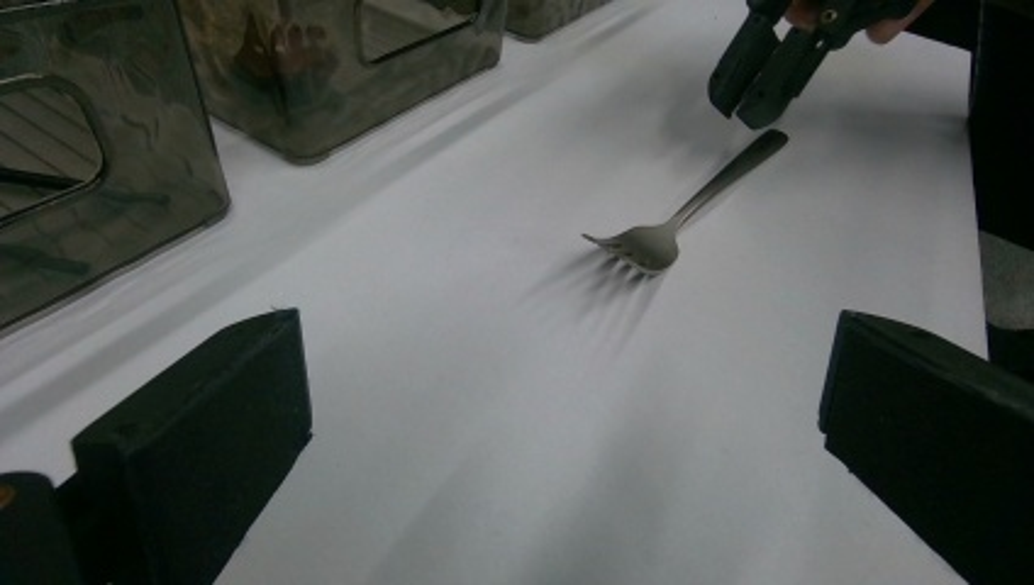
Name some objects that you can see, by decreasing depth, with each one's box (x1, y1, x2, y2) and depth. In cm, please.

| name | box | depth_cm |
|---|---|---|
| silver metal fork | [583, 129, 788, 275] | 21.0 |
| transparent gray plastic bin | [178, 0, 505, 163] | 19.4 |
| transparent gray plastic bin | [0, 0, 229, 329] | 14.6 |

